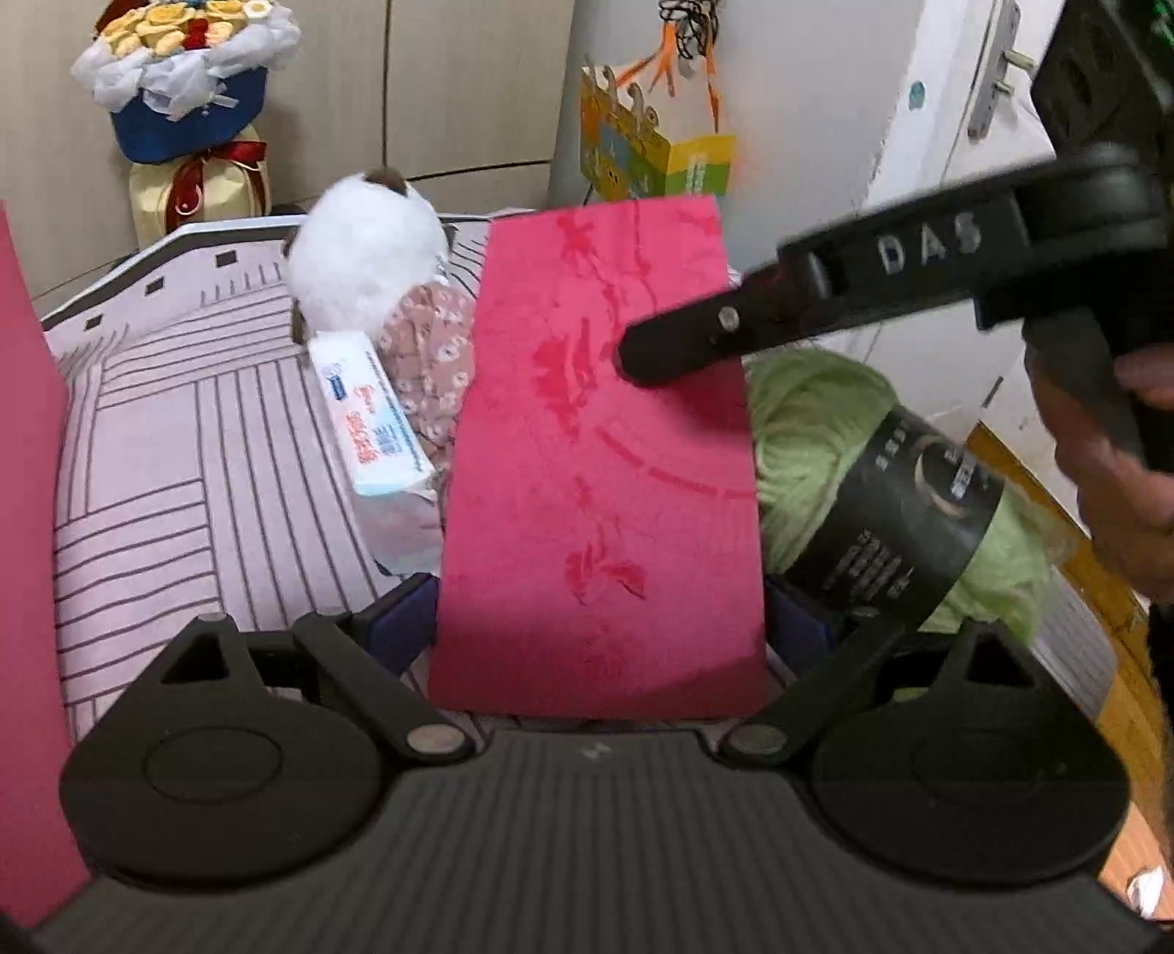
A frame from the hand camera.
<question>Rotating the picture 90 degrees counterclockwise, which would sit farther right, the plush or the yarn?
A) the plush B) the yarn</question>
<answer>B</answer>
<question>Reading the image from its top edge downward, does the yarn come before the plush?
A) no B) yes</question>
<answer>A</answer>
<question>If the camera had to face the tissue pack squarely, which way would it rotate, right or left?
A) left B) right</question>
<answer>A</answer>
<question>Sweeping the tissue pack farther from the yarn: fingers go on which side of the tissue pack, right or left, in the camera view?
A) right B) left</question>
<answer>A</answer>
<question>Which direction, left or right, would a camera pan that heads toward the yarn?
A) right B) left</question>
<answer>A</answer>
